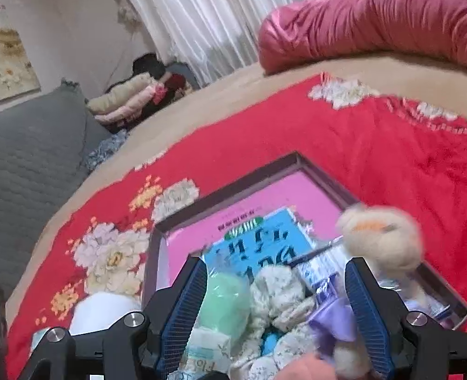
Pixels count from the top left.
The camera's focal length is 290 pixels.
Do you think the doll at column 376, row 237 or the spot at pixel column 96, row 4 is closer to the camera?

The doll at column 376, row 237.

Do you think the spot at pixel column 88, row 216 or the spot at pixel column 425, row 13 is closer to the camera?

The spot at pixel column 425, row 13.

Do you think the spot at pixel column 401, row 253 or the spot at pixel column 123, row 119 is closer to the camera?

The spot at pixel column 401, row 253.

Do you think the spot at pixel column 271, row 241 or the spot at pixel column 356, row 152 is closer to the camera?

The spot at pixel column 271, row 241.

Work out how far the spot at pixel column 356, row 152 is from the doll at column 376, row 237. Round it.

23 centimetres.

